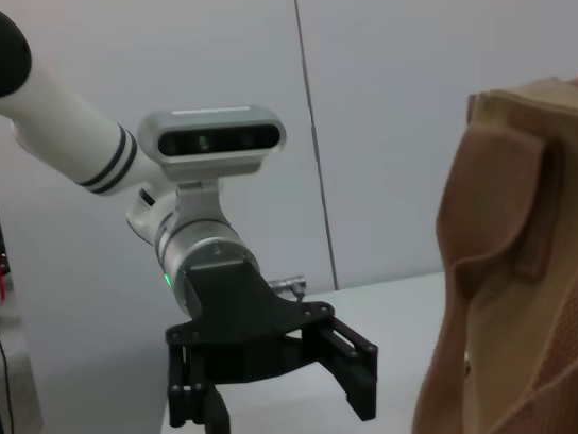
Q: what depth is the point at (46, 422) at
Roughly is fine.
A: 33 inches
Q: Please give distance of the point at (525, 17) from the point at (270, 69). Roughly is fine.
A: 13 inches
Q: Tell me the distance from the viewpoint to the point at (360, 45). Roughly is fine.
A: 31 inches
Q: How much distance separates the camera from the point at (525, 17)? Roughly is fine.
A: 32 inches
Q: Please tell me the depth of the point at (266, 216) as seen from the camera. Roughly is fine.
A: 32 inches
